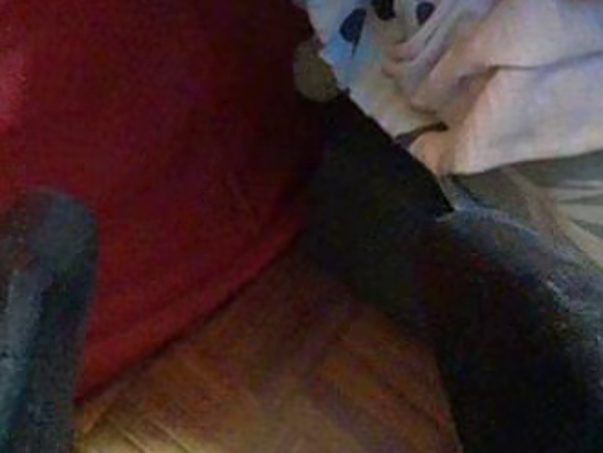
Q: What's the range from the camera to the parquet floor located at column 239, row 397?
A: 67.9 centimeters from the camera.
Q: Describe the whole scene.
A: A large red surface that looks like fabric fills the upper left, and a pale cloth with dark spots lies at the upper right. Brown wooden flooring shows at the bottom, with a dark area between it and the cloth. Dark shapes that look like gripper fingers come in from the left and right.
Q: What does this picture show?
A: It is a close view from a gripper's camera of fabric and a wooden floor, with dark gripper fingers at the edges.
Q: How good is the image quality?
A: Dim, blurry and grainy.
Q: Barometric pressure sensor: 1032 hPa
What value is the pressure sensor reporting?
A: The pressure sensor reads 1032 hPa.
